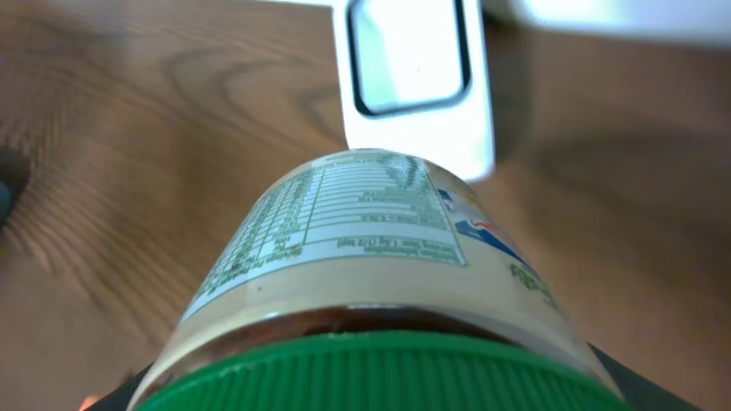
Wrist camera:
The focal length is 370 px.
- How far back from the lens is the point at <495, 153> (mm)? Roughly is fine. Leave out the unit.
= 262
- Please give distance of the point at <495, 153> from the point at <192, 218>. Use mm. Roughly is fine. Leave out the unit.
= 265
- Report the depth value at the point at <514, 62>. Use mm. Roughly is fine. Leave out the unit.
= 278
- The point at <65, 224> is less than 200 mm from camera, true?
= No
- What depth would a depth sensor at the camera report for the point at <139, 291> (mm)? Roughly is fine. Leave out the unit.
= 334
